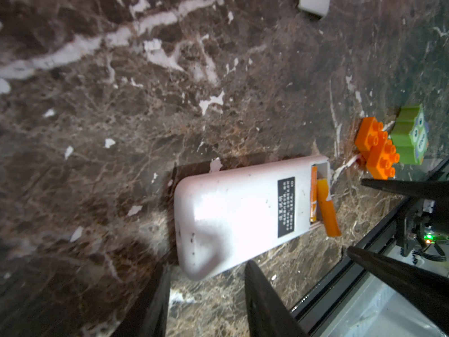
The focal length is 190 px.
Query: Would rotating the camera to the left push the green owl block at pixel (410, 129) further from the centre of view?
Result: yes
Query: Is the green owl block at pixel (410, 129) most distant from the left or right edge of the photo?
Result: left
